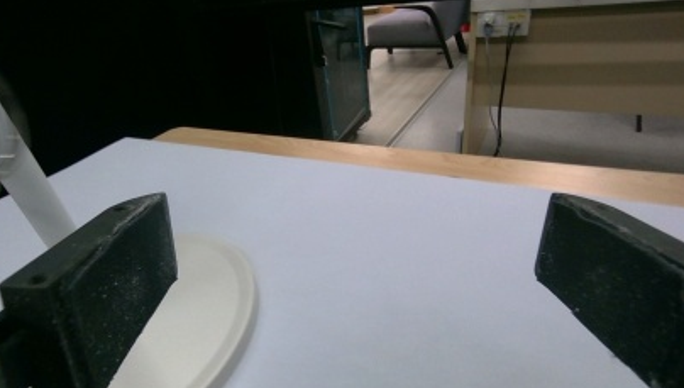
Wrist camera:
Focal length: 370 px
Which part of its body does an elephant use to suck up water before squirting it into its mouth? An elephant uses its trunk to suck up water.
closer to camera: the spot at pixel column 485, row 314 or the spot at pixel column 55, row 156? spot at pixel column 485, row 314
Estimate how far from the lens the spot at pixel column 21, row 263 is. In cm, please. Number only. 38.2
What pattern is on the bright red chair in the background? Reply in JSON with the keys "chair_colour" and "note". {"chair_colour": "grey", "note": "The chair in the background is not bright red; it is grey, and no pattern can be made out on it."}
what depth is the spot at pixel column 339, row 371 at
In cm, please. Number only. 22.9
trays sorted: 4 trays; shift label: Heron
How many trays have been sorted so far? 4 trays have been sorted.
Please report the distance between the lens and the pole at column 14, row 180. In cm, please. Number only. 19.1
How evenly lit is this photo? The lighting is uneven, with a very dark area at the upper left and a much brighter tabletop.
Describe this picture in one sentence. Two dark gripper fingers reach over a white-covered table with a round, off-white flat object on the left, and a grey chair and a wall or desk panel with cables are visible in the background.
